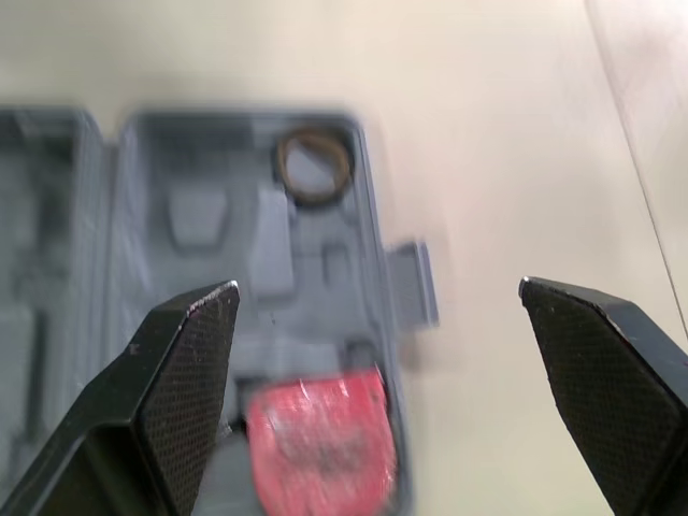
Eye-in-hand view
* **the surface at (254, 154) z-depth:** 21.5 cm.
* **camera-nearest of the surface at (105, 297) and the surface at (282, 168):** The surface at (105, 297).
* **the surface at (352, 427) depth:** 17.3 cm.
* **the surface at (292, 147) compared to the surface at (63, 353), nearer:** The surface at (63, 353).
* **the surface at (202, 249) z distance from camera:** 19.7 cm.
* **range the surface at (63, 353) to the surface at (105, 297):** 2.6 cm.
